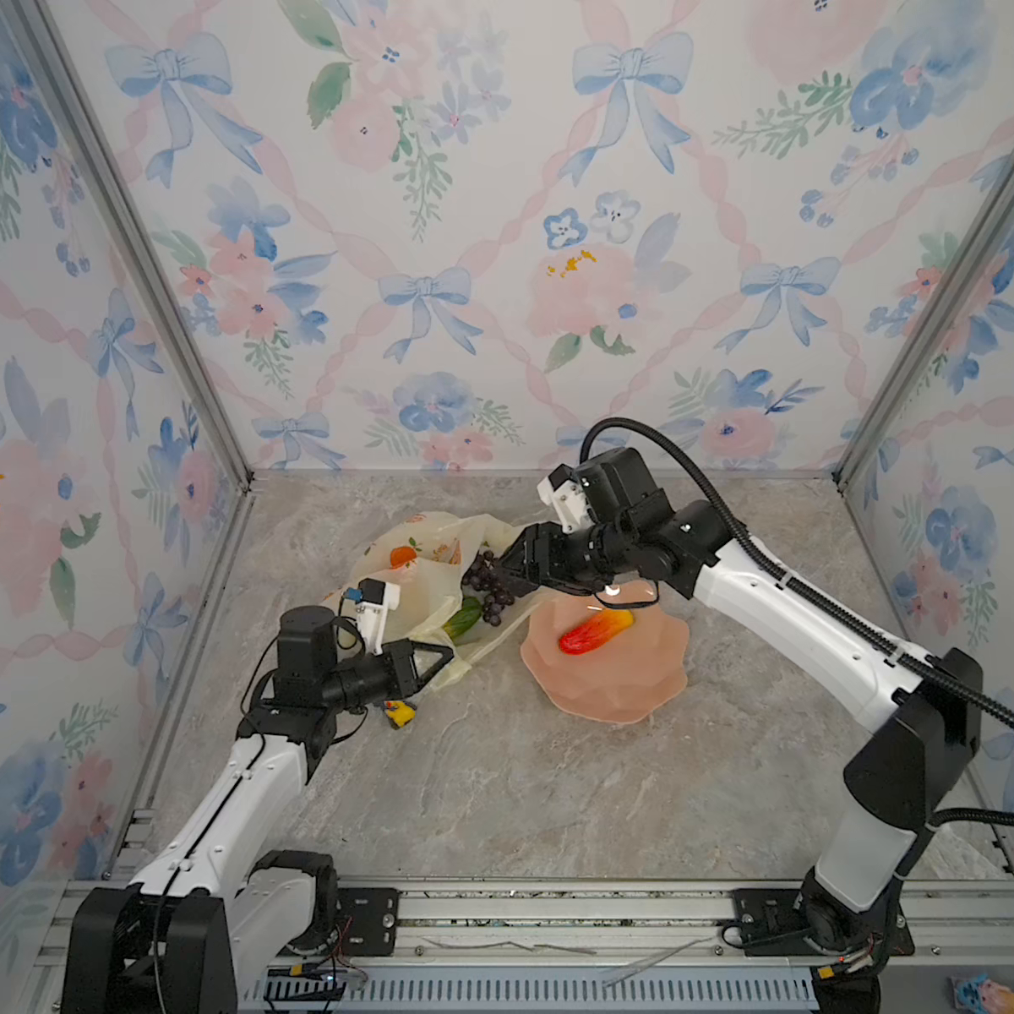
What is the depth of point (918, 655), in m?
0.48
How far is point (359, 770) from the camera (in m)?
0.88
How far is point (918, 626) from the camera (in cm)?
108.0
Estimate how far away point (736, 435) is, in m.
1.23
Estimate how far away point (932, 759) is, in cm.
44.0
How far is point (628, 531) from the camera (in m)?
0.65
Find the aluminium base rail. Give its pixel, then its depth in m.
(390, 946), 0.738 m
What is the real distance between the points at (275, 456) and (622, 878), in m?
0.97
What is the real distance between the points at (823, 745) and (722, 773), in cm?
15.9
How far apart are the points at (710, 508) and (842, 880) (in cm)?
41.8
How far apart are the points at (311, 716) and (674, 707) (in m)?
0.54
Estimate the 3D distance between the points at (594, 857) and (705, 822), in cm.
15.7
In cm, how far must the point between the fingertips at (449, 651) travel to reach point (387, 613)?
10.4
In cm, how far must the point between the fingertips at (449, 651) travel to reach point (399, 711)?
15.9
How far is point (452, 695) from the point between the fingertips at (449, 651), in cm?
16.1
